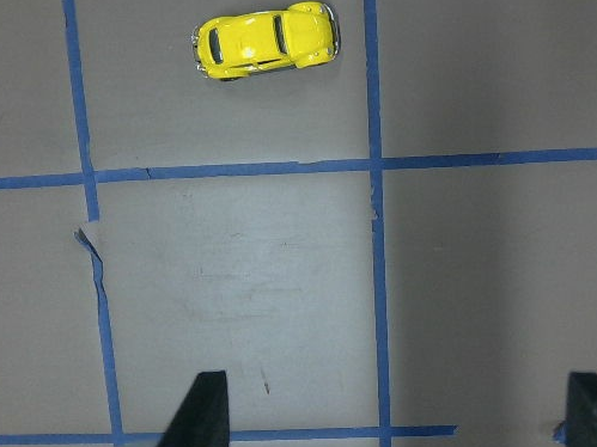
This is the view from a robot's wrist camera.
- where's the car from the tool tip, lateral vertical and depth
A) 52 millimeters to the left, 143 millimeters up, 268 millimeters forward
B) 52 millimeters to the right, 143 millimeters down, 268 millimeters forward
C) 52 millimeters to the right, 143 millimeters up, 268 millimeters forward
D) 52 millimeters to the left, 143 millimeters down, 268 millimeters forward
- A)
